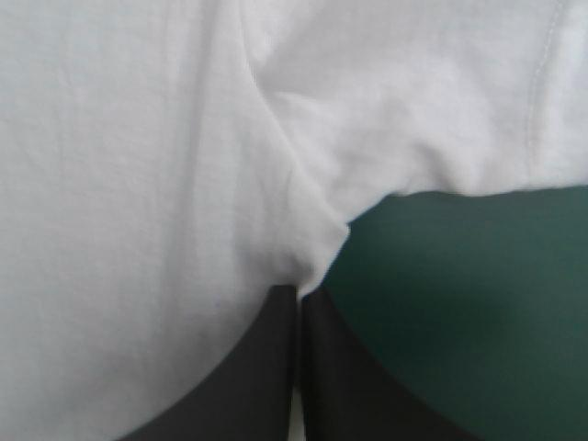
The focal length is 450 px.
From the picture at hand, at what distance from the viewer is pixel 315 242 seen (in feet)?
0.373

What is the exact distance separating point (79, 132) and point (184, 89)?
28 mm

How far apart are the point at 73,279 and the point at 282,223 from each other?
55 millimetres

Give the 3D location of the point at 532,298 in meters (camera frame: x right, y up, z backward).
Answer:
(0.059, -0.024, -0.113)

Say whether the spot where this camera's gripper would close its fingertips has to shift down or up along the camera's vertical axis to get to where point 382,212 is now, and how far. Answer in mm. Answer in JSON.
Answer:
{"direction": "up", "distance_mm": 29}

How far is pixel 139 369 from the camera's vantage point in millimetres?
120

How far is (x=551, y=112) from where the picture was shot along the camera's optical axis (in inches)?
4.30

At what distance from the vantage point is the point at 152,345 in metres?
0.119

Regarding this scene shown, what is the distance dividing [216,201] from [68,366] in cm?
5.9

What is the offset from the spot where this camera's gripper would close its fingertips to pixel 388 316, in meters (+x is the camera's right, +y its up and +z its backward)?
(0.023, 0.002, 0.006)

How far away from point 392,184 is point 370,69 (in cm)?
2.9

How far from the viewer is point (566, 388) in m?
0.115

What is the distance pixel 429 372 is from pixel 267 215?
5.8 cm

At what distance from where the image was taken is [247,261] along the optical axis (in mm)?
116

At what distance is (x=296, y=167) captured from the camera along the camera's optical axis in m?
0.112

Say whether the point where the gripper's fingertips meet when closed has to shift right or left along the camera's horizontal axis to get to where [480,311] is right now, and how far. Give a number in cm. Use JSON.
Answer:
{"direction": "right", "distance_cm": 4.5}

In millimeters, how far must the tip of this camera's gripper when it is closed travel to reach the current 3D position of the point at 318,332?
30

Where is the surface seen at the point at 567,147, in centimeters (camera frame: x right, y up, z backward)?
(6.5, 1.2, -10.9)

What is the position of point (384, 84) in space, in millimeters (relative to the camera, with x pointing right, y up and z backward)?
(22, 28, -112)

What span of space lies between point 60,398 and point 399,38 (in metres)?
0.127

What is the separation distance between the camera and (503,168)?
11.2 cm

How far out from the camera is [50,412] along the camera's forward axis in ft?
0.399
